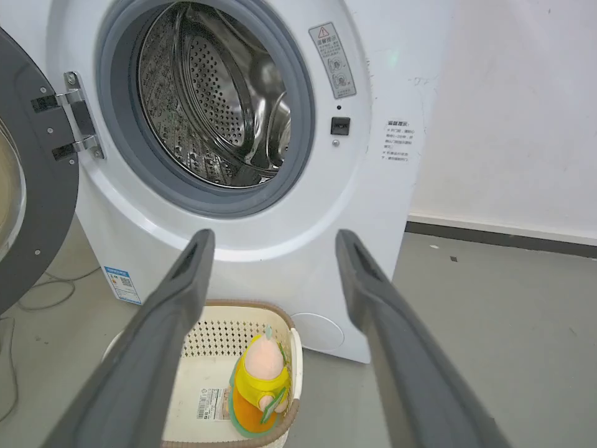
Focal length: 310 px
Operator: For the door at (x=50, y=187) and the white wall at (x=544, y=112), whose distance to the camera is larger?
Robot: The white wall.
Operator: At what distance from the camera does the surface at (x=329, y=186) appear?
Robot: Roughly 0.432 m.
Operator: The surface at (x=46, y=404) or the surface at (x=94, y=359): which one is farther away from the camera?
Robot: The surface at (x=94, y=359), I'd say.
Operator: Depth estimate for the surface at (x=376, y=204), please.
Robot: Roughly 0.410 m.
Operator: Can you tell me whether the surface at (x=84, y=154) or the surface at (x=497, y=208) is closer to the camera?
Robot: The surface at (x=84, y=154) is the nearer one.
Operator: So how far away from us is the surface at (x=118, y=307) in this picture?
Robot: Its depth is about 0.739 m.
